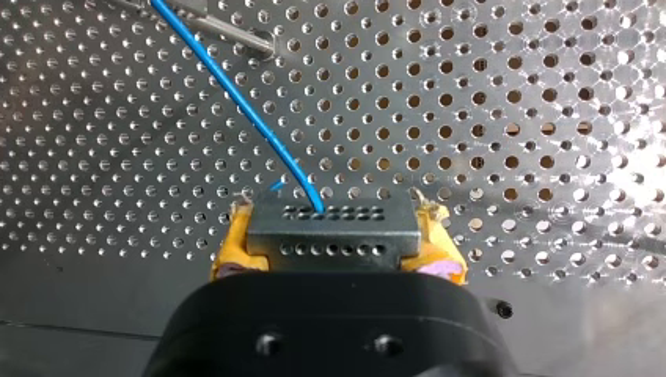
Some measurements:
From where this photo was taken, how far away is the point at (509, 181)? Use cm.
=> 29.6 centimetres.
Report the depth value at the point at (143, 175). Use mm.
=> 363 millimetres.
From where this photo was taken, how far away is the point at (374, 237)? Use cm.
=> 11.8 centimetres.
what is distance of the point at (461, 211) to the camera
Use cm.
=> 30.9 centimetres.
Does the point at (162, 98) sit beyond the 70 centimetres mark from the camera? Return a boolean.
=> False
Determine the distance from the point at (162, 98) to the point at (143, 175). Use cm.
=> 6.1 centimetres.
